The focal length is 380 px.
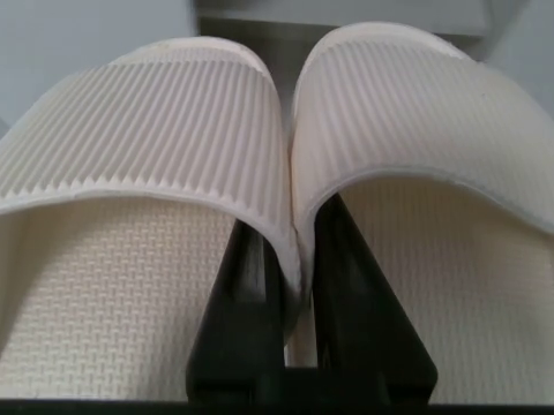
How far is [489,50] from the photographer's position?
0.955ft

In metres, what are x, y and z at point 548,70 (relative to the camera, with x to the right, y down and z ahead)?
(0.204, -0.103, 0.289)

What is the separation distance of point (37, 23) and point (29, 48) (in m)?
0.034

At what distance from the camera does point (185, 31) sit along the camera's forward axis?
0.998 ft

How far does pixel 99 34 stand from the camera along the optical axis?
0.307 metres

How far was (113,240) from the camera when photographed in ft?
0.407

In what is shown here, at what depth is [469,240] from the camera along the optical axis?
12.9cm

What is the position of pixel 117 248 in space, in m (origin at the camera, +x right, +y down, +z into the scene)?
(-0.054, 0.014, 0.123)

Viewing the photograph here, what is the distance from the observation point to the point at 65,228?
12.2cm

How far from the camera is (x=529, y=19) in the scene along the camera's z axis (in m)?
0.268

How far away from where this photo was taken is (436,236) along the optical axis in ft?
0.428

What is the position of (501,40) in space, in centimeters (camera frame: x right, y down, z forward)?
(16.5, -12.3, 28.2)

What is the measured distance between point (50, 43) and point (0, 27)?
0.126 ft

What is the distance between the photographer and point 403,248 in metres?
0.129
